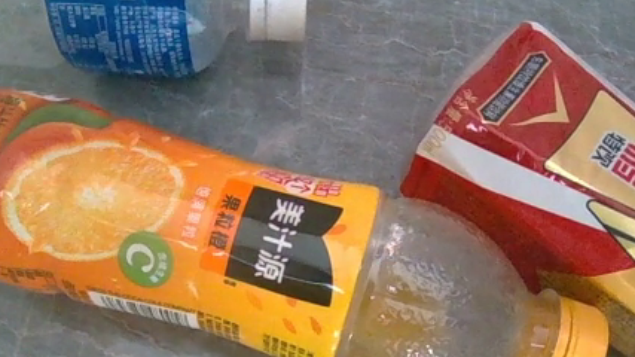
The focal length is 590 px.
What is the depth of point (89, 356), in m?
0.208
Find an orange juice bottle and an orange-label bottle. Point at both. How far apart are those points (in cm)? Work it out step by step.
Orange juice bottle: at (338, 278), depth ~ 16.1 cm
Orange-label bottle: at (122, 216), depth ~ 16.3 cm
Difference across the image ~ 6.3 cm
Depth difference = 16.3 - 16.1 = 0.2 cm
Distance = sqrt(difference across the image**2 + depth difference**2) = sqrt(6.3**2 + 0.2**2) = 6.3 cm
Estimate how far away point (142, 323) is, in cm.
21.3
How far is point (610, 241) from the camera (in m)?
0.177
